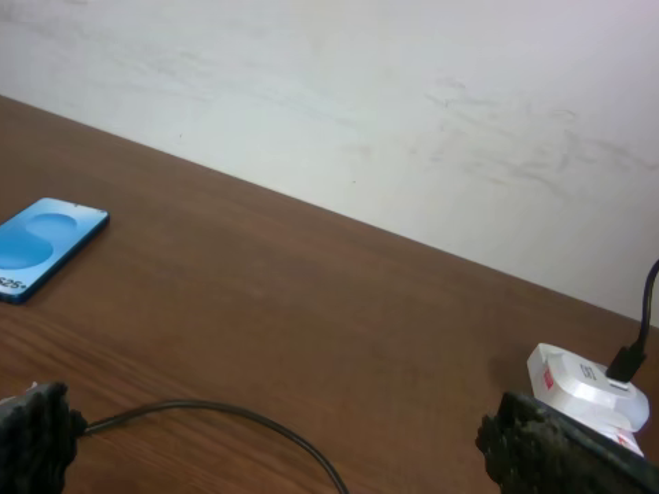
Check whether the phone sits less than 10 in away from the jaw tips.

no

